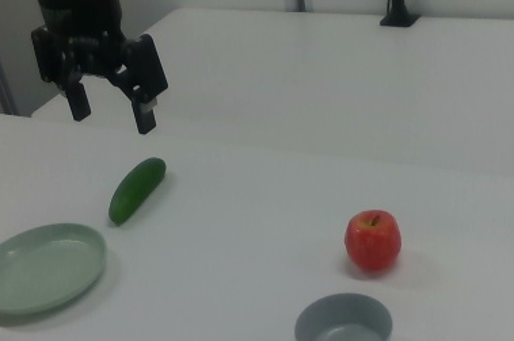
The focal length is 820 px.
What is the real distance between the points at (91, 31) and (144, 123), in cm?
10.9
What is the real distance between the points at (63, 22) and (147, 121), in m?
0.13
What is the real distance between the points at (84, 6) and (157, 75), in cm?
9.5
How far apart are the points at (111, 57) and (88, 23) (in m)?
0.04
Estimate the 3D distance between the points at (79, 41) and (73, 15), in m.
0.05
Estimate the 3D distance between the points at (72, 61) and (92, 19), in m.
0.07
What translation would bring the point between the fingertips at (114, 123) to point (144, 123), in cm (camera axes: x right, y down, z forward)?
3.8, 0.3, -3.6
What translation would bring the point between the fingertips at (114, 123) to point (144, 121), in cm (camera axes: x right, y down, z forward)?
3.8, 0.0, -3.8
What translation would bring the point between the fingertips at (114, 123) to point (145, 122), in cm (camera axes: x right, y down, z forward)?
3.9, 0.2, -3.8
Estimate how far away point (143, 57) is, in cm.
79.0
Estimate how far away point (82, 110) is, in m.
0.89
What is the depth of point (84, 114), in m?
0.90
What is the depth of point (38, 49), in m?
0.85
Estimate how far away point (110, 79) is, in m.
0.81
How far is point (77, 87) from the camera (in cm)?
87.9
